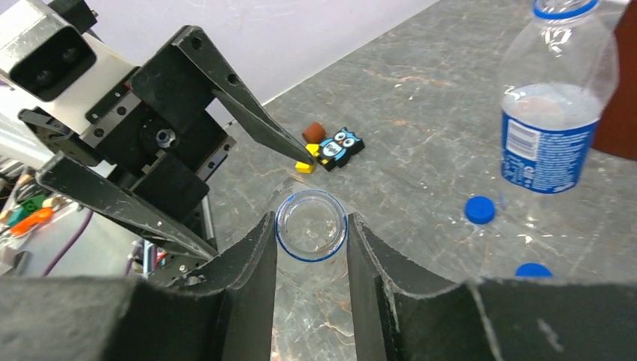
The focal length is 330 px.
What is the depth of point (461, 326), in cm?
4.0
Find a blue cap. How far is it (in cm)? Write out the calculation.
Position in the image: (481, 207)
Edges: (480, 196), (480, 223)
Apparent span = 223 - 196 = 27 px
Real span ≈ 3.0 cm
Depth = focal length × real span / apparent span = 330 × 3.0 / 27 = 36.7 cm
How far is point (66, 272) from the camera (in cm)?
58.3
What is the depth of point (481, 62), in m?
0.516
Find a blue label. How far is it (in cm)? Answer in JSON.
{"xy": [542, 153], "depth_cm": 24.7}
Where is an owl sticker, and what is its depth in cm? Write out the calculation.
Position in the image: (341, 146)
Edges: (322, 163), (355, 134)
Apparent span = √((355 - 322)² + (163 - 134)²) = 44 px
Real span ≈ 6.8 cm
Depth = focal length × real span / apparent span = 330 × 6.8 / 44 = 51.0 cm
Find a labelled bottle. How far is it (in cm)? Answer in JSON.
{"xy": [558, 77], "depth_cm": 20.3}
